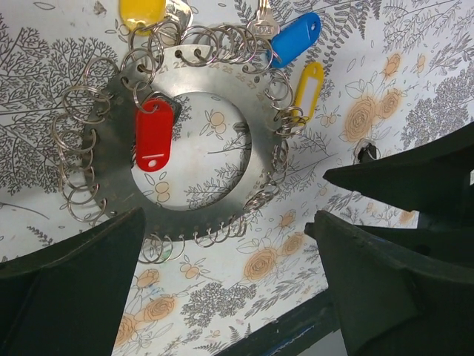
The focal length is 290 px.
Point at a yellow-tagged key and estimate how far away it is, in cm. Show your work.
Location: (312, 78)
Edge pixels: (303, 111), (316, 62)
Apparent size = √((316 - 303)² + (111 - 62)²) = 51 px
True size ≈ 3.7 cm
Depth = focal length × true size / apparent size = 290 × 3.7 / 51 = 21.0 cm
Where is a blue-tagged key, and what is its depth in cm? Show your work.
Location: (300, 35)
Edge pixels: (285, 28), (303, 51)
Apparent size = √((303 - 285)² + (51 - 28)²) = 29 px
True size ≈ 2.1 cm
Depth = focal length × true size / apparent size = 290 × 2.1 / 29 = 21.0 cm
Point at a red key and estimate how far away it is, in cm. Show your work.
Location: (153, 127)
Edge pixels: (136, 135), (171, 135)
Apparent size = 171 - 136 = 35 px
True size ≈ 2.1 cm
Depth = focal length × true size / apparent size = 290 × 2.1 / 35 = 17.4 cm
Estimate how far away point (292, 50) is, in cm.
20.0
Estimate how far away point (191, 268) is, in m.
0.250
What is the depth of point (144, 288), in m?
0.234
